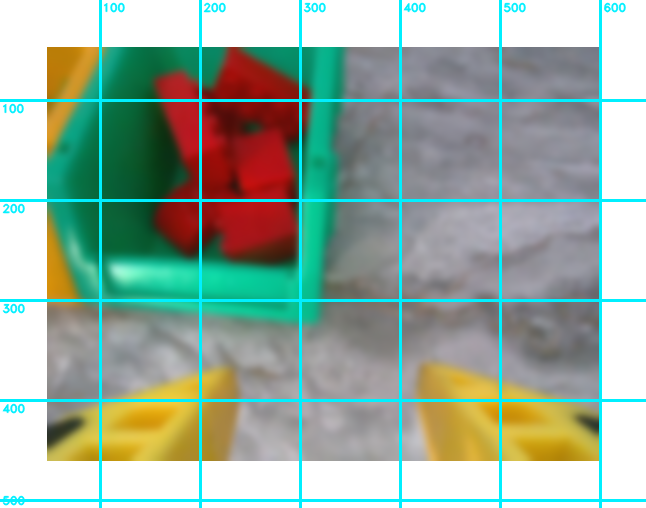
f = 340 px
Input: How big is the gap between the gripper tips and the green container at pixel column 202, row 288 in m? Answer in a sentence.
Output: The Euclidean distance from the gripper fingertips to the green container at pixel column 202, row 288 is 0.092 m.
